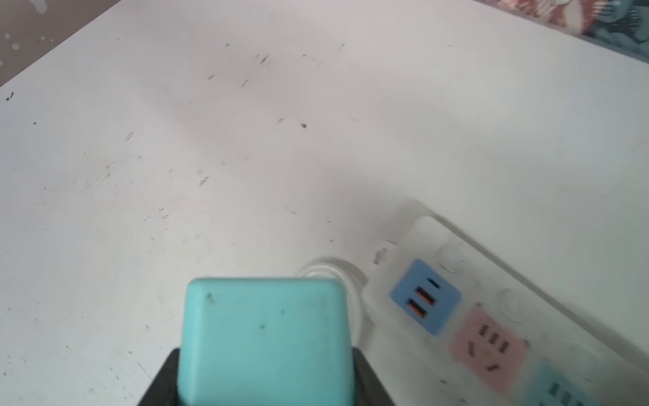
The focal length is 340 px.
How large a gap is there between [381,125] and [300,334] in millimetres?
279

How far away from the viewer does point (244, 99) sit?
340 mm

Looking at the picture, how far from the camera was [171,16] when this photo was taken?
389 mm

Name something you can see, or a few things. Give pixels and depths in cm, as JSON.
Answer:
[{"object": "pink socket", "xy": [489, 348], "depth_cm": 23.3}, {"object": "strip", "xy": [557, 345], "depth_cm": 23.7}, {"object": "blue USB panel", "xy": [425, 298], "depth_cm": 24.3}, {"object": "plug", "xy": [263, 371], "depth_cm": 7.8}]

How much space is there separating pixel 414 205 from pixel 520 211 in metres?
0.08

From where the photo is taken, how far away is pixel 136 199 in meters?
0.28

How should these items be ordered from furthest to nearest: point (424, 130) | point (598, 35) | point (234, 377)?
point (598, 35) > point (424, 130) > point (234, 377)

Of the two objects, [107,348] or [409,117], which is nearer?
[107,348]

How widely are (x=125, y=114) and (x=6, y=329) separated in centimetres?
20.6

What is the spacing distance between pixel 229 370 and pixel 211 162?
0.839ft

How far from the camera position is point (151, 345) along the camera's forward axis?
0.787ft

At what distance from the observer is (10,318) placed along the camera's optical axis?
0.777 ft

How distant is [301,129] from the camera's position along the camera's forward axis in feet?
1.07

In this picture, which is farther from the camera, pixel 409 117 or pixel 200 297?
pixel 409 117

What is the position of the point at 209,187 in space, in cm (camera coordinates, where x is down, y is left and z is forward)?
(-1.3, 10.6, 29.5)

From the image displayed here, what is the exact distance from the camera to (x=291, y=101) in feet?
1.12

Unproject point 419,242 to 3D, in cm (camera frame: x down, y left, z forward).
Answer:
(2.5, -6.5, 25.7)

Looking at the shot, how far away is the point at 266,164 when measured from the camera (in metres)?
0.31
